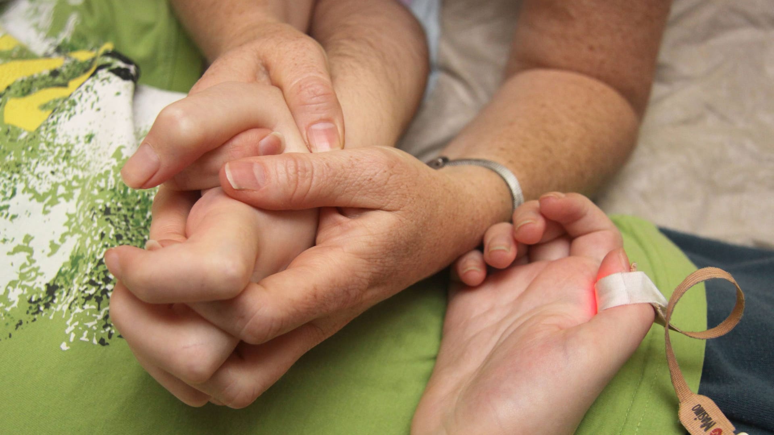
Where along the depth axis is the silver chain bracelet, counting from the camera? -> 13.8 inches, roughly.
